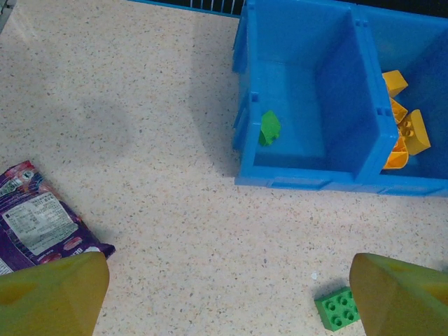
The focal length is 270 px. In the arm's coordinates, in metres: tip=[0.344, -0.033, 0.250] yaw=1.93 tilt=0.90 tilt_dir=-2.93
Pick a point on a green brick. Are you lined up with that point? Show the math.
Green brick: pixel (338, 309)
Where the gripper would land if lowered straight down: (190, 280)
Gap right in the image ≈ 0.166 m
Gap up in the image ≈ -0.028 m
Image right, in the arm's axes = (cos(yaw), sin(yaw)) = (cos(1.93), sin(1.93)) = (-0.352, 0.936)
Image up, in the arm's axes = (-sin(yaw), cos(yaw)) = (-0.936, -0.352)
Move = gap right × image right + gap up × image up = 0.166 × (-0.352, 0.936) + (-0.028) × (-0.936, -0.352) = (-0.032, 0.165) m
Target = tip + move = (0.344, -0.033) + (-0.032, 0.165) = (0.312, 0.132) m
Length of the move = √((-0.032)² + 0.165²) = 0.168 m
Lined up (within 0.02 m)? 0.168 ≥ 0.02, so no
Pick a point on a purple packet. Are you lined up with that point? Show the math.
Purple packet: pixel (39, 221)
Where the gripper would land if lowered straight down: (190, 280)
Gap right in the image ≈ -0.165 m
Gap up in the image ≈ 0.055 m
Image right, in the arm's axes = (cos(yaw), sin(yaw)) = (cos(1.93), sin(1.93)) = (-0.352, 0.936)
Image up, in the arm's axes = (-sin(yaw), cos(yaw)) = (-0.936, -0.352)
Move = gap right × image right + gap up × image up = -0.165 × (-0.352, 0.936) + 0.055 × (-0.936, -0.352) = (0.007, -0.174) m
Target = tip + move = (0.344, -0.033) + (0.007, -0.174) = (0.351, -0.207) m
Length of the move = √(0.007² + (-0.174)²) = 0.174 m
Lined up (within 0.02 m)? 0.174 ≥ 0.02, so no
